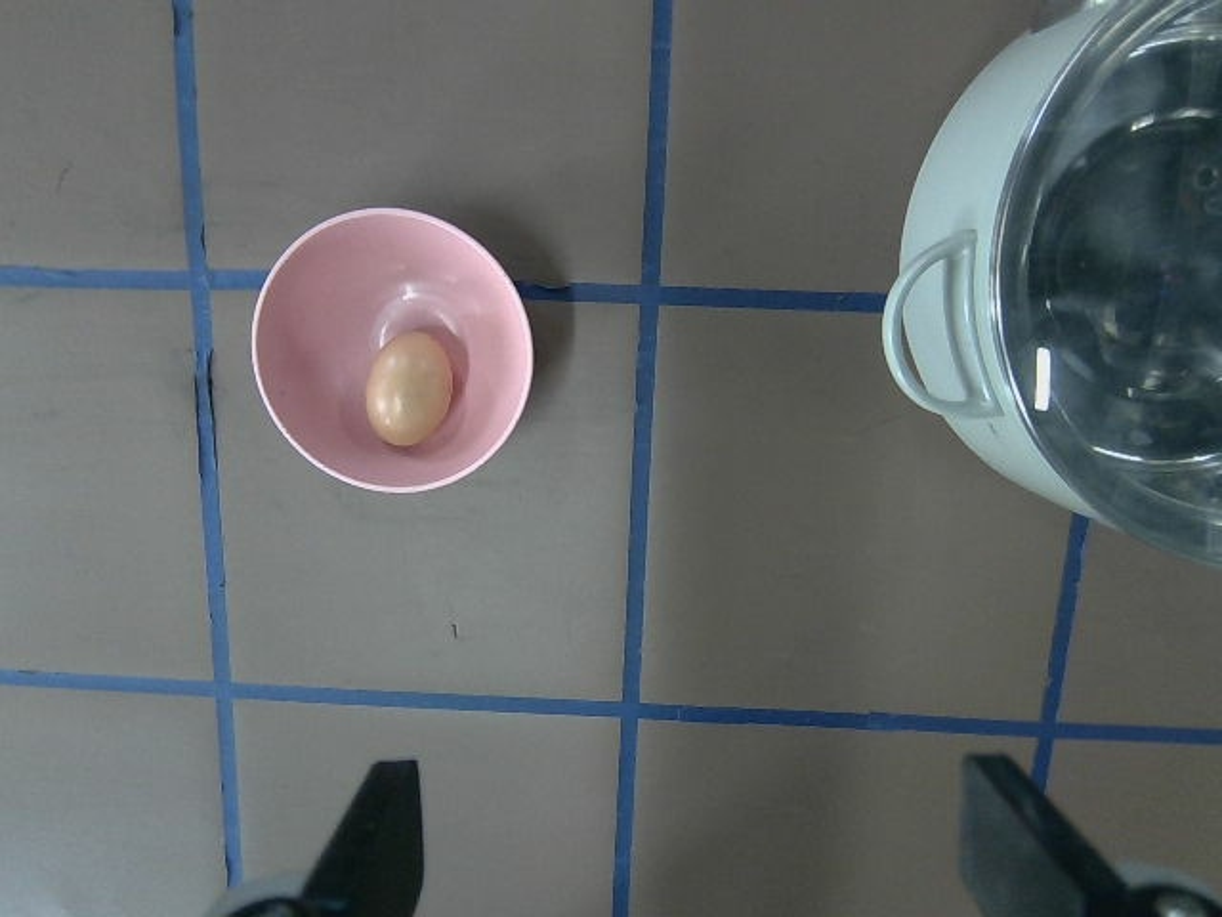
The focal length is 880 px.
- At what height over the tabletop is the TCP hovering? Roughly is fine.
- I'd estimate 325 mm.
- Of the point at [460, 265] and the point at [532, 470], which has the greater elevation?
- The point at [460, 265] is higher.
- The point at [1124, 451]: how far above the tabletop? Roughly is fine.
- It's 56 mm up.
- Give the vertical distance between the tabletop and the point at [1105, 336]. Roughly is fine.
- Its height is 39 mm.
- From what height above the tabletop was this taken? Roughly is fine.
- It's 469 mm up.
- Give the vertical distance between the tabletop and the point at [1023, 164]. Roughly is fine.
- Its height is 125 mm.
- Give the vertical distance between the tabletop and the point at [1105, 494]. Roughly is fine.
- It's 123 mm up.
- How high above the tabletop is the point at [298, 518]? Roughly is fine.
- It's 0 mm up.
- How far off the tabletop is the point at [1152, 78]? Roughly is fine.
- It's 51 mm up.
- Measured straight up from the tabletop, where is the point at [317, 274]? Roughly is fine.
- Its height is 38 mm.
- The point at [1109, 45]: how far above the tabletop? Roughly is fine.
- Its height is 124 mm.
